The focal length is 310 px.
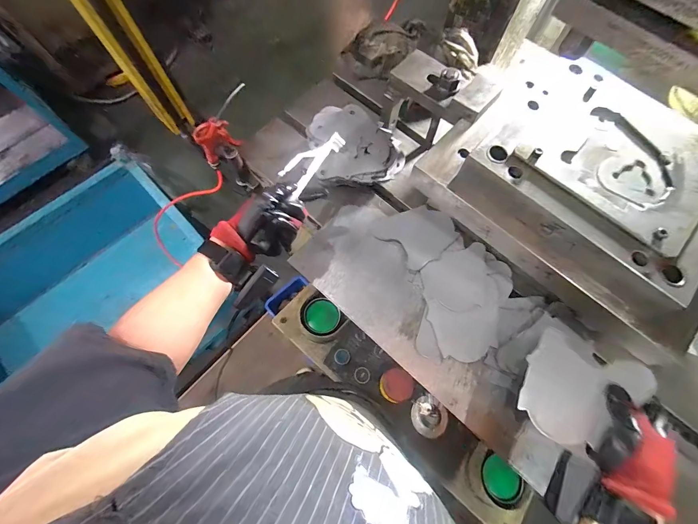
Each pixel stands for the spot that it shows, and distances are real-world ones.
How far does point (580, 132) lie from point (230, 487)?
0.586 metres

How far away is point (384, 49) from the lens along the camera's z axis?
0.710m

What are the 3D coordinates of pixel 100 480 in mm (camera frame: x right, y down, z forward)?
(-130, 114, 162)

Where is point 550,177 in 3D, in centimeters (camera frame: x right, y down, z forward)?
(27.5, -11.4, 42.4)

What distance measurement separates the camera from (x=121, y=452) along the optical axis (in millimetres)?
182

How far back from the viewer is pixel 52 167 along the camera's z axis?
1547mm

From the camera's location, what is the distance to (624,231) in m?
0.398

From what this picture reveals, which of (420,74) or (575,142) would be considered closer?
(575,142)

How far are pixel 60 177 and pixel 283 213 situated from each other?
72.80 inches

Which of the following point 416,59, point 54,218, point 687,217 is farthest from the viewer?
point 54,218

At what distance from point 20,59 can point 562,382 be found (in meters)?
2.439

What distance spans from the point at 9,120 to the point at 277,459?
2.234m

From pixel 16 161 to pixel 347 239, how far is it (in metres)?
1.967

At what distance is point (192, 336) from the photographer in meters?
0.379

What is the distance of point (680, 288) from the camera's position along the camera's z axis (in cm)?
37.9

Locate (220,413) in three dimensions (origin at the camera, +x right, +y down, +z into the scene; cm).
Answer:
(-10.0, 11.8, 24.2)

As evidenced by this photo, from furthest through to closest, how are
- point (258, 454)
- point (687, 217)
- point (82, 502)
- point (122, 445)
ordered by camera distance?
1. point (687, 217)
2. point (258, 454)
3. point (122, 445)
4. point (82, 502)

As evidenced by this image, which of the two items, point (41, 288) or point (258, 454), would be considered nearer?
point (258, 454)

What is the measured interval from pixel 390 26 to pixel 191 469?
85.5 centimetres

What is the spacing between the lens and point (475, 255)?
57.6 centimetres

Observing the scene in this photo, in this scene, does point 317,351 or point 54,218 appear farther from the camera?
point 54,218

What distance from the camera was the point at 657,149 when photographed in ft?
1.459

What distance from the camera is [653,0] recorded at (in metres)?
0.222
